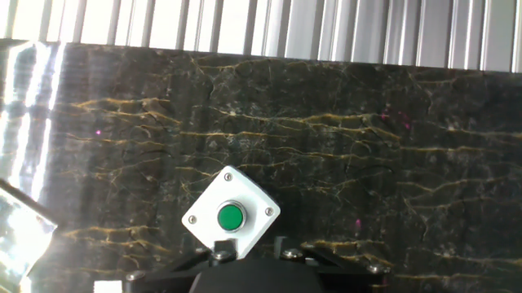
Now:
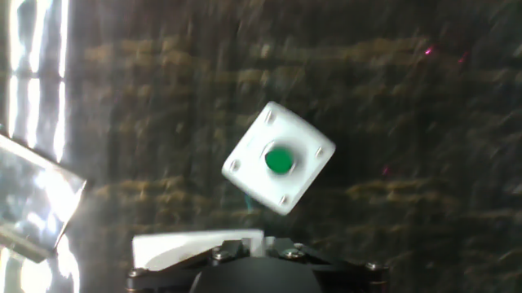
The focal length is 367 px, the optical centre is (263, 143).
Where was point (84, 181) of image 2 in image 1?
[55, 224]
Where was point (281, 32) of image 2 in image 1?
[247, 101]
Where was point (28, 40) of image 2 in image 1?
[22, 90]
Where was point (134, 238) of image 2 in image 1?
[95, 281]
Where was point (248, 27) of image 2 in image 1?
[218, 94]
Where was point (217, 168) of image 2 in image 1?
[179, 218]
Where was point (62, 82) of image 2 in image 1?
[48, 129]
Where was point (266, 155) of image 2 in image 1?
[220, 212]
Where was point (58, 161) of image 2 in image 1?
[34, 203]
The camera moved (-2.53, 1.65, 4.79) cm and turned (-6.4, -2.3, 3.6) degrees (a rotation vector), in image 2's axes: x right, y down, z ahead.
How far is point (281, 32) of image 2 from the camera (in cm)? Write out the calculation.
Match in image 1: (247, 101)
Lens distortion: small
Corrected for the turn = (247, 101) rotated by (6.4, 2.3, -3.6) degrees = (258, 59)
Disparity in y = 59 - 32 = 27 px
Pixels from centre = 59 - 143 = -84 px
Depth = (focal length * move down - pixels from centre * move ahead) / disparity = (367 * 1.65 - (-84) * 4.79) / 27 = (605.55 - (-402.36)) / 27 = 1007.91 / 27 = 37.3 cm
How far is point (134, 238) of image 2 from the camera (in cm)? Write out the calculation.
Match in image 1: (95, 281)
Lens distortion: small
Corrected for the turn = (95, 281) rotated by (6.4, 2.3, -3.6) degrees = (125, 243)
Disparity in x = 125 - 134 = -9 px, too small to triangulate
Estimated depth ~ 38.7 cm
